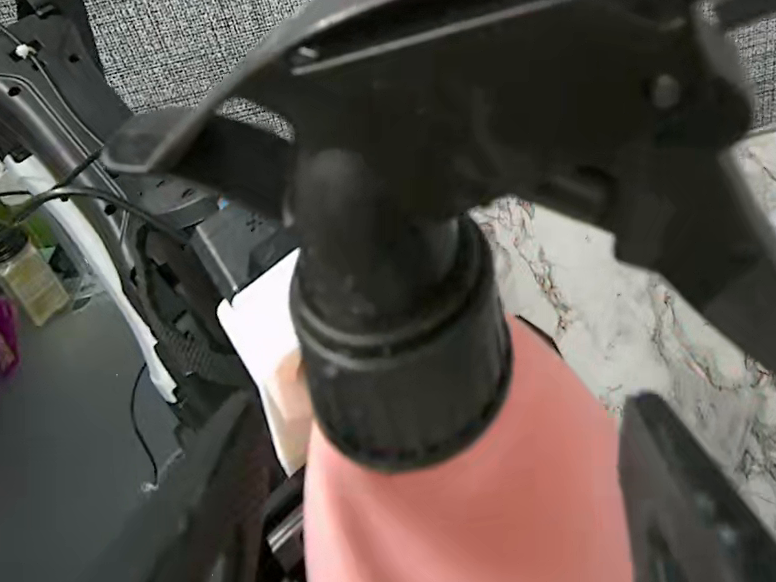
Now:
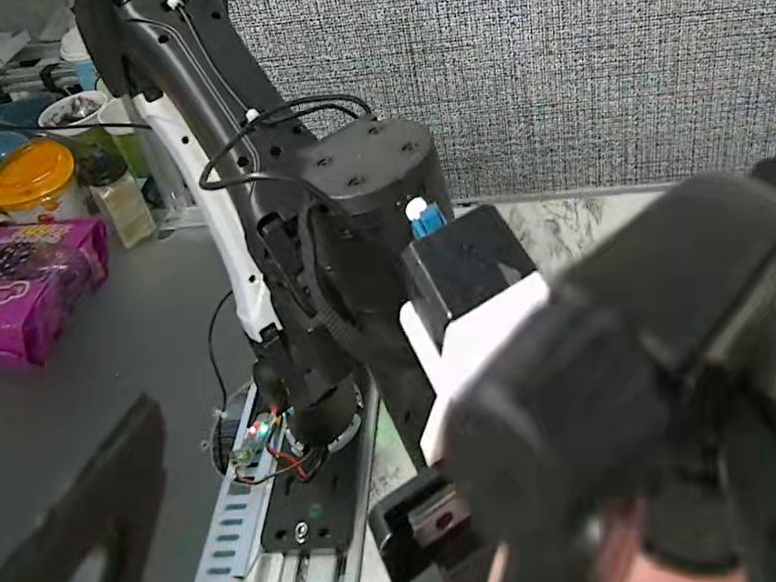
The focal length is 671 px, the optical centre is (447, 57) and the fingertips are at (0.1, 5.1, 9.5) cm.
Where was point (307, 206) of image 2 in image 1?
[174, 246]
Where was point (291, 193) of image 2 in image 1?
[162, 236]
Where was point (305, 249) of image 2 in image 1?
[183, 292]
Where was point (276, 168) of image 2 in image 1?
[145, 211]
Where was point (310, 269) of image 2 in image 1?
[189, 312]
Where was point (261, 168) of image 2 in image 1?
[128, 213]
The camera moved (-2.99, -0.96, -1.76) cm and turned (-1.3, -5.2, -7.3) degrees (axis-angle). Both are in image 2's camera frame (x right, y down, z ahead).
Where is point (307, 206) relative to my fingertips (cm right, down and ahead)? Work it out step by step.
In image 1: (174, 246)
Lens distortion: small
With the camera's turn undone = (174, 246) rotated by (1.3, 5.2, 7.3) degrees = (224, 193)
Shift in x = 224 - 307 = -83 px
Pixels from centre = 224 - 447 = -223 px
Depth = (focal length × move right - pixels from centre × move ahead) / shift = (671 × (-2.99) - (-223) × (-1.76)) / (-83) = (-2006.29 - 392.48) / (-83) = -2398.77 / (-83) = 28.9 cm
Right of the camera ≈ -6.0 cm
Down from the camera ≈ 6.0 cm
Offset = (right, down, depth) - fingertips = (-6.0, 6.0, 28.9) - (0.1, 5.1, 9.5) = (-6.1, 0.9, 19.4) cm
Would closing now pinch that exact spot? no
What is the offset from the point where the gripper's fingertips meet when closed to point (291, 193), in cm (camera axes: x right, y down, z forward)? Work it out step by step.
In image 1: (162, 236)
Lens distortion: small
With the camera's turn undone = (162, 236) rotated by (1.3, 5.2, 7.3) degrees = (214, 182)
Shift in x = 214 - 291 = -77 px
Pixels from centre = 214 - 447 = -233 px
Depth = (focal length × move right - pixels from centre × move ahead) / shift = (671 × (-2.99) - (-233) × (-1.76)) / (-77) = (-2006.29 - 410.08) / (-77) = -2416.37 / (-77) = 31.4 cm
Right of the camera ≈ -7.3 cm
Down from the camera ≈ 5.9 cm
Offset = (right, down, depth) - fingertips = (-7.3, 5.9, 31.4) - (0.1, 5.1, 9.5) = (-7.4, 0.8, 21.9) cm
Would closing now pinch that exact spot? no
